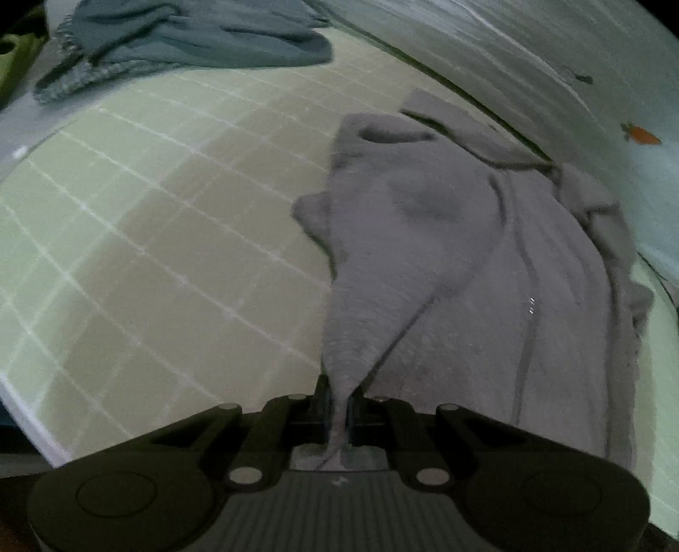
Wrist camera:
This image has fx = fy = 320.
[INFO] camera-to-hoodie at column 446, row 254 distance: 8 inches.
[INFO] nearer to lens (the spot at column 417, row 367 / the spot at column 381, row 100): The spot at column 417, row 367.
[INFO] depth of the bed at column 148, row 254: 7 inches.
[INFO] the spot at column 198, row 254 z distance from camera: 7 inches.
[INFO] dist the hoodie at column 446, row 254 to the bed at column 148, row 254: 8 inches.
